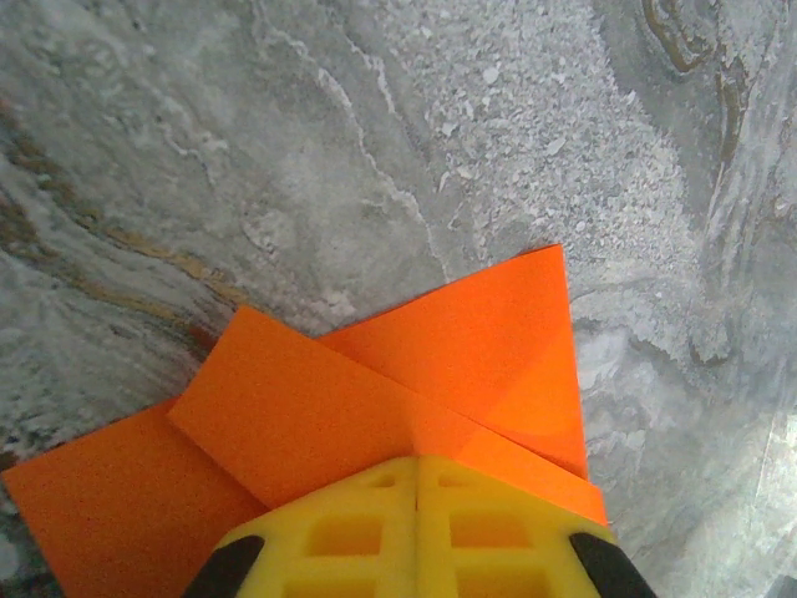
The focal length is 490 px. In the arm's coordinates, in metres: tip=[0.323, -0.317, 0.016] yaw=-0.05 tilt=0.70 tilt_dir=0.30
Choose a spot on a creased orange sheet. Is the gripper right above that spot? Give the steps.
Creased orange sheet: at (126, 507)
Where the gripper would land: (407, 480)
Error right in the picture ~ -0.047 m
Error up in the picture ~ 0.016 m (measured parallel to the ground, though from here the point appears below the landing spot)
Picture right, in the arm's axes = (cos(yaw), sin(yaw)) = (cos(-0.05), sin(-0.05)) = (0.999, -0.050)
Picture up, in the arm's axes = (-sin(yaw), cos(yaw)) = (0.050, 0.999)
Move = error right * picture right + error up * picture up = -0.047 * (0.999, -0.050) + 0.016 * (0.050, 0.999) = (-0.046, 0.018) m
Goal = tip + move = (0.323, -0.317) + (-0.046, 0.018) = (0.277, -0.299) m
Distance to move = sqrt((-0.046)**2 + 0.018**2) = 0.049 m
Lined up (within 0.02 m)? 0.049 >= 0.02, so no
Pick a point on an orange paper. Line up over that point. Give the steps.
Orange paper: at (482, 345)
Where the gripper would land: (407, 480)
Error right in the picture ~ 0.016 m
Error up in the picture ~ 0.025 m
Picture right, in the arm's axes = (cos(yaw), sin(yaw)) = (cos(-0.05), sin(-0.05)) = (0.999, -0.050)
Picture up, in the arm's axes = (-sin(yaw), cos(yaw)) = (0.050, 0.999)
Move = error right * picture right + error up * picture up = 0.016 * (0.999, -0.050) + 0.025 * (0.050, 0.999) = (0.017, 0.024) m
Goal = tip + move = (0.323, -0.317) + (0.017, 0.024) = (0.340, -0.293) m
Distance to move = sqrt(0.017**2 + 0.024**2) = 0.029 m
Lined up before the move (within 0.02 m)? 0.029 >= 0.02, so no
